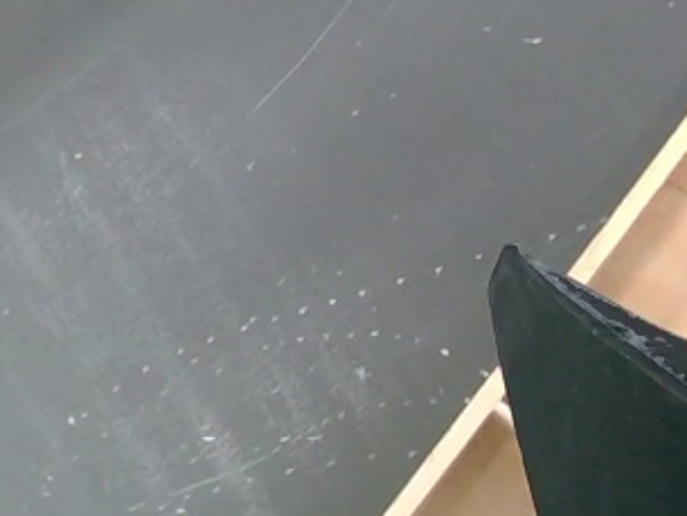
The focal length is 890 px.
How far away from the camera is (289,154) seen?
14.22 inches

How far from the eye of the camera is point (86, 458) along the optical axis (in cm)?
34.6

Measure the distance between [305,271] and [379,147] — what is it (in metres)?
0.058

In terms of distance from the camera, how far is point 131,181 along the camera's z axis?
0.368 m

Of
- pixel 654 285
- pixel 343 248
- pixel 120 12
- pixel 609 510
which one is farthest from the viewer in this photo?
pixel 120 12

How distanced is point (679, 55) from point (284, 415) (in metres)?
0.205

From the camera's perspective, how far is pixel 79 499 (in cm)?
34.3

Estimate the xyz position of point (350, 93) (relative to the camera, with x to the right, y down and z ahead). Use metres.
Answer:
(0.003, -0.068, 0.364)

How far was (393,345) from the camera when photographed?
340mm

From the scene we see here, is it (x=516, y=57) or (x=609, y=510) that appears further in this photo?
(x=516, y=57)

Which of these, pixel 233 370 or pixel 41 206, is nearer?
pixel 233 370

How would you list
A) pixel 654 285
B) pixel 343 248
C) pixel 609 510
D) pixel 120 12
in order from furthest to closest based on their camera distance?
pixel 120 12
pixel 343 248
pixel 654 285
pixel 609 510

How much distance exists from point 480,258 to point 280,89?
10.8 centimetres

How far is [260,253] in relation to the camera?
354mm

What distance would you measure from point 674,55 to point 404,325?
14.8 centimetres

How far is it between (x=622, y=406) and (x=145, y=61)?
316 millimetres

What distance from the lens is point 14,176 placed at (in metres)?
0.376

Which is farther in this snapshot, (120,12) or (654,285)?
(120,12)

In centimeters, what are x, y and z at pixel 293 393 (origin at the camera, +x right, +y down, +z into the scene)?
(-1.9, 5.0, 34.1)

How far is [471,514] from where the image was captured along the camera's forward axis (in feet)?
1.048

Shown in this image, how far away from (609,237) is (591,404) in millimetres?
181

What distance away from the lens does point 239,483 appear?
1.104ft

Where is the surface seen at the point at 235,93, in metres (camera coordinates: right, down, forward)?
(-0.046, -0.070, 0.370)
